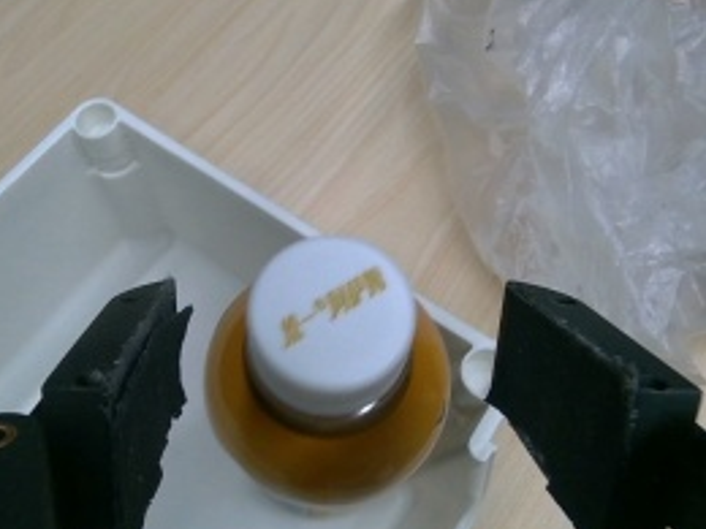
Question: Based on this photo, what's the distance between the spot at pixel (123, 231) and the spot at pixel (514, 174)? Give it in centimetres.
Answer: As the crow flies, the spot at pixel (123, 231) to the spot at pixel (514, 174) is 18.2cm.

Question: At what distance from the camera does the bottle @ (329, 424) appear? Give it in centimetres.
Answer: The distance between the lens and the bottle @ (329, 424) is 11.2cm.

Question: Report the point-to-point distance between the bottle @ (329, 424) and the white cap @ (329, 318). Give it in centimetres.
Answer: The bottle @ (329, 424) and the white cap @ (329, 318) are 2.4cm apart.

Question: Check whether the spot at pixel (365, 278) lies at a greater depth than the spot at pixel (514, 174).
Answer: No.

Question: Tell me the distance from the viewpoint to the white cap @ (329, 318). Give it in centimetres.
Answer: Measured from the camera, the white cap @ (329, 318) is 10.1cm away.

Question: Distance from the spot at pixel (365, 278) to the spot at pixel (693, 185)? Give it in centimetres.
Answer: A string stretched from the spot at pixel (693, 185) to the spot at pixel (365, 278) would measure 19.3cm.

Question: How far from the camera would you say the spot at pixel (297, 408) is? Give it in centimetres.
Answer: From the viewpoint of this photo, the spot at pixel (297, 408) is 10.7cm away.

